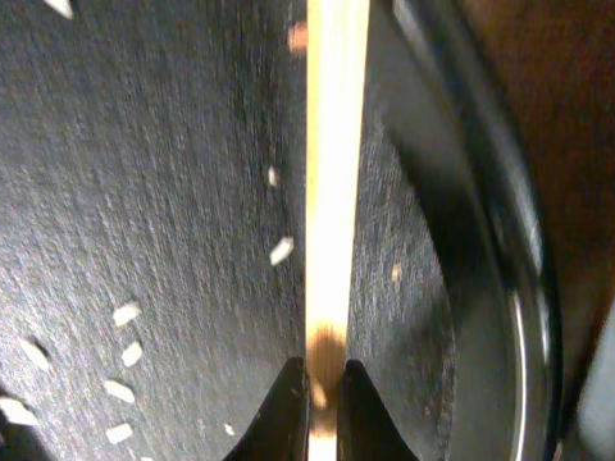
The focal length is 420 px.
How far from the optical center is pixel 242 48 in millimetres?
74

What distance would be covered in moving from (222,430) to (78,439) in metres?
0.037

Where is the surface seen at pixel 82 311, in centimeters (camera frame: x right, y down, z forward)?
(-5.0, 1.8, 9.4)

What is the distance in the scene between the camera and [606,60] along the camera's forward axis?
0.078 m

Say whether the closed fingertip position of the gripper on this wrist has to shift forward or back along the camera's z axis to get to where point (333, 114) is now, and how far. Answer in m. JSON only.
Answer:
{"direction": "back", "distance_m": 0.021}

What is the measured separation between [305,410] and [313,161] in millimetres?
47

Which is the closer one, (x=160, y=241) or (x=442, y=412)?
(x=160, y=241)

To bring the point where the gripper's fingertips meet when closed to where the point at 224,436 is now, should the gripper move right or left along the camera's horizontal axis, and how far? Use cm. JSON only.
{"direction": "left", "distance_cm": 2.4}

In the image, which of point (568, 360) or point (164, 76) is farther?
point (568, 360)

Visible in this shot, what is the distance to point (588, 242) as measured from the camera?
0.094 meters

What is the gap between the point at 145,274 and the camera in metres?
0.091

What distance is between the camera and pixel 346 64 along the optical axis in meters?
0.071

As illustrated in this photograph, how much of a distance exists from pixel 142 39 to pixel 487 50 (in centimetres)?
6.1

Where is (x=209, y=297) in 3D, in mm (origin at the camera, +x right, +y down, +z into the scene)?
(-22, 15, 94)

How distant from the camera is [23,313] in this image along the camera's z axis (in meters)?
0.093

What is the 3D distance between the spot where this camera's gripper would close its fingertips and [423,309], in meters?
0.030

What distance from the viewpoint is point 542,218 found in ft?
0.277

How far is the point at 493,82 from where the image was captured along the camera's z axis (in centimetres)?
7.3

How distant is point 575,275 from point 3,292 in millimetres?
130

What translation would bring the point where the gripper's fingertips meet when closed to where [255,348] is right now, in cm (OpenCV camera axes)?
(-1.4, -0.6, 0.5)

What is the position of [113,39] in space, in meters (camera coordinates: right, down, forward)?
(-0.034, -0.033, 0.073)

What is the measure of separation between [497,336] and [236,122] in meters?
0.073

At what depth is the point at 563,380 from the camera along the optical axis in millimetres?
106

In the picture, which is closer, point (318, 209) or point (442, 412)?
point (318, 209)

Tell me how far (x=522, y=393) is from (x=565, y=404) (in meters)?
0.023
